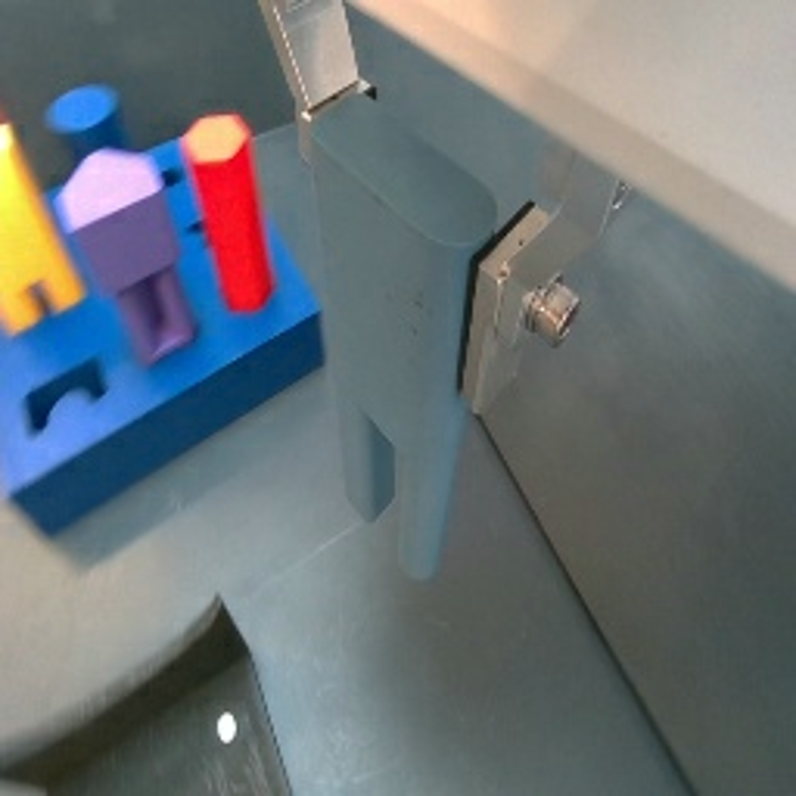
Give me the depth of the block at (216, 150). Answer in cm. Just the number.
30.0
Determine whether the block at (216, 150) is wider than 7.1 centimetres. (yes/no)
No
